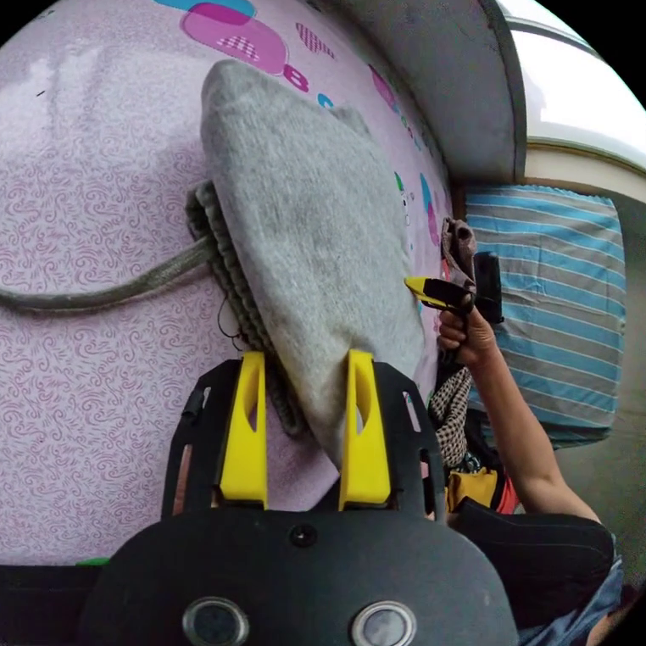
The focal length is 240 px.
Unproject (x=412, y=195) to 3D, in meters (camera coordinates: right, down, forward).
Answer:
(0.218, -0.309, 0.519)

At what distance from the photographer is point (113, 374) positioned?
9.5 cm

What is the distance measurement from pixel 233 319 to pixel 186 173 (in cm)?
10.6

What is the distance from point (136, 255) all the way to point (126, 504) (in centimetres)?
15.8

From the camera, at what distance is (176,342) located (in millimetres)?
127

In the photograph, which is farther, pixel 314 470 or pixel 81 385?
pixel 314 470

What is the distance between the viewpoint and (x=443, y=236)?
827 mm

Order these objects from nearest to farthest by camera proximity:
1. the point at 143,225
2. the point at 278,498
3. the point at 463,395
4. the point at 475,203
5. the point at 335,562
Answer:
the point at 335,562
the point at 143,225
the point at 278,498
the point at 463,395
the point at 475,203

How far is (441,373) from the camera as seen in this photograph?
2.949 ft

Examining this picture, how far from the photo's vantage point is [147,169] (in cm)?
10.4

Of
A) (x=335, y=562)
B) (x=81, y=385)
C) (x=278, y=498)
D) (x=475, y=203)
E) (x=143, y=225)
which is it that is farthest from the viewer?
(x=475, y=203)

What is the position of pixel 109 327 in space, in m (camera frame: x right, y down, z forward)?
(-0.111, -0.002, 0.094)

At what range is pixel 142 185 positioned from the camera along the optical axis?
0.341ft

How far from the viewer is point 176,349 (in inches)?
5.01

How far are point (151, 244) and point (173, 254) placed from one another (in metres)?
0.015

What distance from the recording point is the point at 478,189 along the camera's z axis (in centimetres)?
106.9

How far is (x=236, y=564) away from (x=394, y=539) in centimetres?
3.8

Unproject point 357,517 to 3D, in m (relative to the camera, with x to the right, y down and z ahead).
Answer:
(0.010, 0.047, 0.046)

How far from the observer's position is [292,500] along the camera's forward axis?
225mm

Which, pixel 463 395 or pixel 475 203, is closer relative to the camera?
pixel 463 395

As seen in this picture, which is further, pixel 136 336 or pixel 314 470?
pixel 314 470

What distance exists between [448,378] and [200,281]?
100.6 cm

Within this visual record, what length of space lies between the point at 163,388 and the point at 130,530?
4.63 inches
